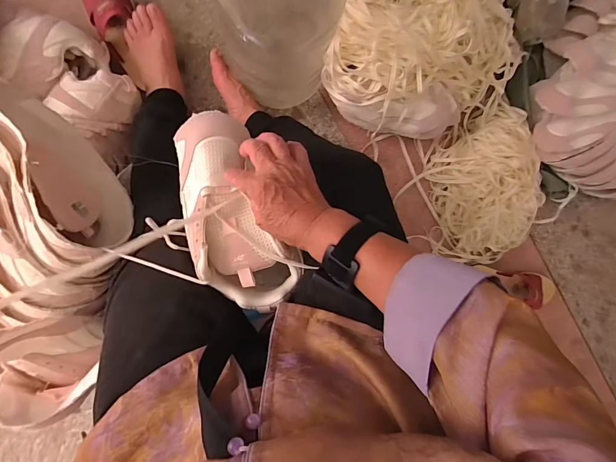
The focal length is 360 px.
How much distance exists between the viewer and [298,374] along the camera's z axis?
12.25 inches

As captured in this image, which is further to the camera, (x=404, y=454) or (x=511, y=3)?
(x=511, y=3)

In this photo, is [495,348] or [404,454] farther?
[495,348]

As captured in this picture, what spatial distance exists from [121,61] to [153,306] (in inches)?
21.83

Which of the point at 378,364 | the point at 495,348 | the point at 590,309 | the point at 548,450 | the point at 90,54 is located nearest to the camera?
the point at 548,450

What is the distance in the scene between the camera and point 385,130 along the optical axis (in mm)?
733

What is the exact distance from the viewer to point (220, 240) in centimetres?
41.9

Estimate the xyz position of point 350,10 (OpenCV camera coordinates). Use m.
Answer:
(0.071, -0.358, 0.574)

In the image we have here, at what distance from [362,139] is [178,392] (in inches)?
24.67

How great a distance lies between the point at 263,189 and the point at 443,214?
1.892 ft

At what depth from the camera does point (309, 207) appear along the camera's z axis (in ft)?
1.17

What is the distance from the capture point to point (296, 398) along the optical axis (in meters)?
0.29

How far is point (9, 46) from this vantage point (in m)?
0.61

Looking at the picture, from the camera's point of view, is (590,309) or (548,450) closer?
(548,450)

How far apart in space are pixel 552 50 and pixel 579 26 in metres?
0.07

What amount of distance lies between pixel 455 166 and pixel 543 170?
0.27m

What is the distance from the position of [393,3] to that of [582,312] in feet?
2.85

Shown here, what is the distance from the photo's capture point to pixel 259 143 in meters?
0.38

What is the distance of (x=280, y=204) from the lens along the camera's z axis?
0.35 meters

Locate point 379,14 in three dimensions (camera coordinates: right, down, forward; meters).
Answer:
(0.116, -0.345, 0.562)

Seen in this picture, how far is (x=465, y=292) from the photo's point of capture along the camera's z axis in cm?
25.6

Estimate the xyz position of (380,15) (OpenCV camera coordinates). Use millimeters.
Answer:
(117, -344, 562)

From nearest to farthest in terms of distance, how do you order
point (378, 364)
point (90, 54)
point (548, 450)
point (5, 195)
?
point (548, 450), point (378, 364), point (5, 195), point (90, 54)
